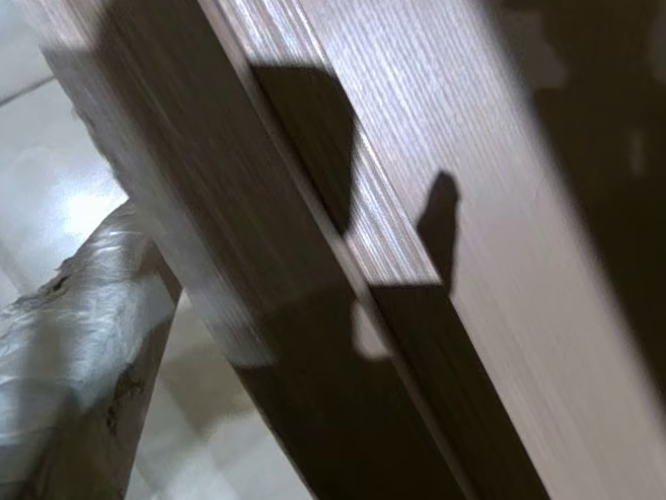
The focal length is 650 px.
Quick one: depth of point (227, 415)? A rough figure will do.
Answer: 23 inches
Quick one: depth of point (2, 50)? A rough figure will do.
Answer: 20 inches
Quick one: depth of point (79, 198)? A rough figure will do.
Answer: 21 inches
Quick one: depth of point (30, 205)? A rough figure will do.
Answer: 21 inches
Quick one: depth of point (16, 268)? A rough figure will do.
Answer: 21 inches
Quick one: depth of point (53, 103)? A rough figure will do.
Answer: 21 inches
